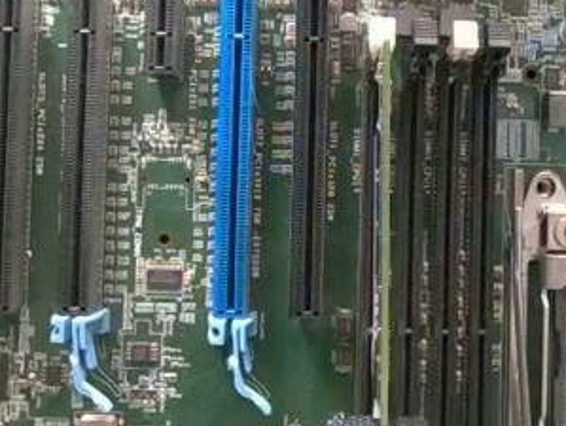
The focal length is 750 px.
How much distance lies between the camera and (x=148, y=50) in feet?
0.666

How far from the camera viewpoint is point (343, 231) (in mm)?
211

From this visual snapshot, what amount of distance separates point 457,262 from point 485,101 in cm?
4.6

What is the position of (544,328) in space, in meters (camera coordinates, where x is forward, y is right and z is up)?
(0.204, 0.073, -0.032)

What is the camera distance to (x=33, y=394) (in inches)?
8.47

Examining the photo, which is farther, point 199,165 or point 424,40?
point 199,165

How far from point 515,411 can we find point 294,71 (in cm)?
11.4

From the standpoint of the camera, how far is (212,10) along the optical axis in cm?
21.1

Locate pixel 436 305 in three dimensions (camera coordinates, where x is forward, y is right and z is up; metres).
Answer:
(0.208, 0.043, -0.026)

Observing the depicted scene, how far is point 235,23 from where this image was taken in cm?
20.3

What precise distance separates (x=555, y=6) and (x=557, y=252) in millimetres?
71

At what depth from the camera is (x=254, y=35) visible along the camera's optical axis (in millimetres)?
206

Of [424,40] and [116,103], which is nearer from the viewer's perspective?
[424,40]

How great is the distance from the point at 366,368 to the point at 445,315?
2.7cm

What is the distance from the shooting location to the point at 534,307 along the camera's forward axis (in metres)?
0.207

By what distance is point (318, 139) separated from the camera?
20.5 centimetres

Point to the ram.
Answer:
[383,231]

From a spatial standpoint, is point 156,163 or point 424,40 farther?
point 156,163
